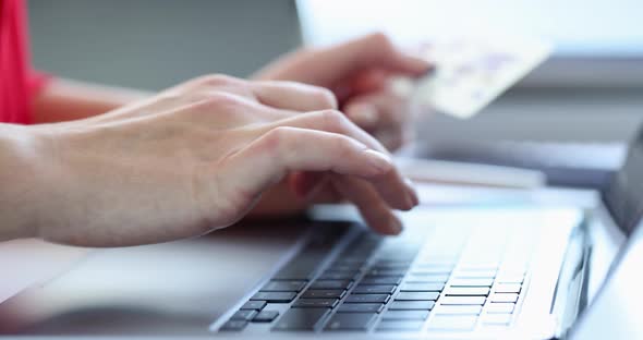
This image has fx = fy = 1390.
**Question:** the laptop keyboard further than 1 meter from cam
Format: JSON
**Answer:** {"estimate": false}

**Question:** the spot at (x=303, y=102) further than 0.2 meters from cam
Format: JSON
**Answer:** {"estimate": true}

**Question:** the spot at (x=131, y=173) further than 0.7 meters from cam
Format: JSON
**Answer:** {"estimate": false}

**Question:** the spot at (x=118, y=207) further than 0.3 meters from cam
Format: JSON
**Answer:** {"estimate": true}

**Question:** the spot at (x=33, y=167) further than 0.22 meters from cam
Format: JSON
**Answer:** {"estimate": true}

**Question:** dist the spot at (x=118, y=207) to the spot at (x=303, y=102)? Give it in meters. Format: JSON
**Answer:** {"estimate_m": 0.11}

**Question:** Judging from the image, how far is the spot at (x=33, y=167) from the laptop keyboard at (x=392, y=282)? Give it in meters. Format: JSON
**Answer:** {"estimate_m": 0.14}

